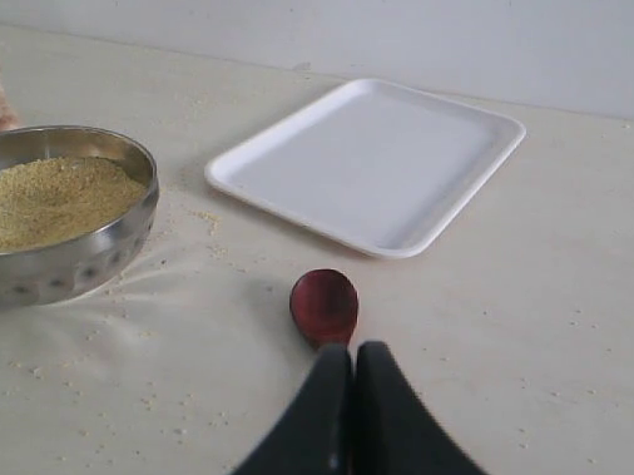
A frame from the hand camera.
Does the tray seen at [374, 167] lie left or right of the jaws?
Right, no doubt.
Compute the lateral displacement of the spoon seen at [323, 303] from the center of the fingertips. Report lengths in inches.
0.7 in to the left, approximately.
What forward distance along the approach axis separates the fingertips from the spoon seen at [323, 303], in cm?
23.2 cm in the pointing direction.
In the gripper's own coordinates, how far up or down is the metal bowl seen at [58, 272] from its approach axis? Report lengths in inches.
Move 2.7 in down.
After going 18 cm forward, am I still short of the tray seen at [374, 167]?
Yes.
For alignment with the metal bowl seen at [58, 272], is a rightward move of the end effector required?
No.
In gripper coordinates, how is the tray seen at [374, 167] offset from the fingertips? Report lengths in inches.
It's 0.7 in to the right, 2.7 in down and 16.3 in forward.
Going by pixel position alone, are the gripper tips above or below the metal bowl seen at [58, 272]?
The gripper tips appear below the metal bowl seen at [58, 272] in the shot.
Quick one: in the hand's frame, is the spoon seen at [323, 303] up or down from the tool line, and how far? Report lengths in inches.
You'd move 4.2 in down.
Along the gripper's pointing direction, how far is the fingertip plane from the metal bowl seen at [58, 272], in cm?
I'd say 20.0 cm.
